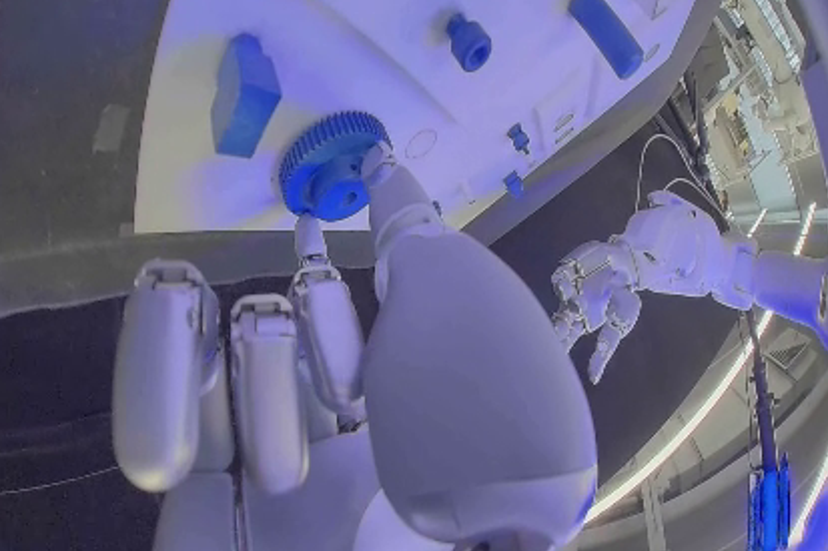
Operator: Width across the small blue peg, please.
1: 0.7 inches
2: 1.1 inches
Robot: 1
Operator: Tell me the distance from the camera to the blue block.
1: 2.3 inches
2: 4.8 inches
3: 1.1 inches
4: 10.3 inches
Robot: 1
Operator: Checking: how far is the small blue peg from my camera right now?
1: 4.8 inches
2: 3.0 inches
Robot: 2
